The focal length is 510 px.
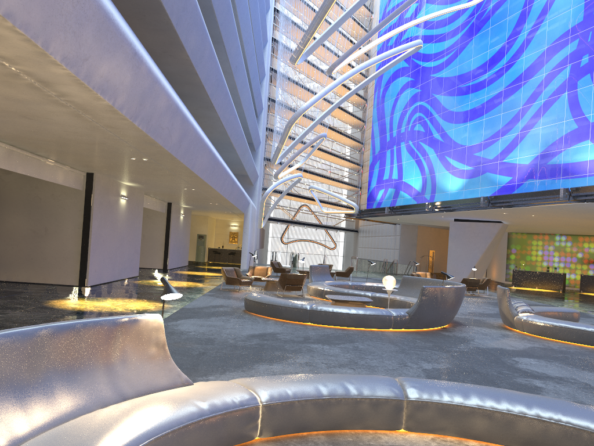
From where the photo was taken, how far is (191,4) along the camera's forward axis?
10.8 metres

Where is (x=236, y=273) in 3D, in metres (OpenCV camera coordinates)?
(-2.08, 1.15, 17.83)

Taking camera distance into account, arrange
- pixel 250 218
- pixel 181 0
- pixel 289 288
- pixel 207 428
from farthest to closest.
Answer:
1. pixel 250 218
2. pixel 289 288
3. pixel 181 0
4. pixel 207 428

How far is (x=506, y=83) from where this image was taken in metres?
27.0

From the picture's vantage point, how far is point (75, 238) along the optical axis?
50.7 feet

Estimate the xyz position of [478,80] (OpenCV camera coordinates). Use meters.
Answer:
(10.30, -9.09, 29.21)

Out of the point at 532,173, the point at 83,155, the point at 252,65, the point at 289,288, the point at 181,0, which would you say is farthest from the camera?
the point at 252,65

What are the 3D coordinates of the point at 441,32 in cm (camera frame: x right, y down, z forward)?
(931, -1339, 3307)

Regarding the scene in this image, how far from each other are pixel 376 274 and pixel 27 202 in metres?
26.1

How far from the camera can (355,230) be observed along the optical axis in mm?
59908

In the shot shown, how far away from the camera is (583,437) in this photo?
161 inches

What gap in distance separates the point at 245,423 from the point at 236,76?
787 inches

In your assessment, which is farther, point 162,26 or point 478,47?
point 478,47

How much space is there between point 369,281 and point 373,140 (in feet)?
55.8

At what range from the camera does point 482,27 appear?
2919 centimetres

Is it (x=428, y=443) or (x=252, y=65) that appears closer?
(x=428, y=443)

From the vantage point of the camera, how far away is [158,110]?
9.04m

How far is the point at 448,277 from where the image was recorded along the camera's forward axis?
38.4 feet

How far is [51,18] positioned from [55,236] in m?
11.6

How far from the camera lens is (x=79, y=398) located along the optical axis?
358cm

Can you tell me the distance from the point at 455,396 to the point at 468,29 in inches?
1203

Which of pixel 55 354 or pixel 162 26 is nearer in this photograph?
pixel 55 354

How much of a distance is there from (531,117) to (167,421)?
25.9m
